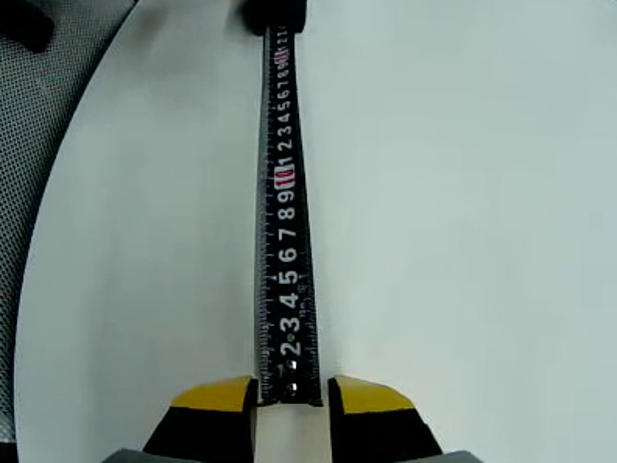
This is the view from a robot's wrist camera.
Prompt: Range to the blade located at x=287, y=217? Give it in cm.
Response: Looks like 14.6 centimetres.

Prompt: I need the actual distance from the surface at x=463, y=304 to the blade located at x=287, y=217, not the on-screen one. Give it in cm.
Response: Around 9.3 centimetres, point to point.

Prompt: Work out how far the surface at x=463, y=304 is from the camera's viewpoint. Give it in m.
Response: 0.143 metres, roughly.

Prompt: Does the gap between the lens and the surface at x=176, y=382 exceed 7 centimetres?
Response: Yes

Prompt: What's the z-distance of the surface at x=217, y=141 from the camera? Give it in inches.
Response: About 7.2 inches.

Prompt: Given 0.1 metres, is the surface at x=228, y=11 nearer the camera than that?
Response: No

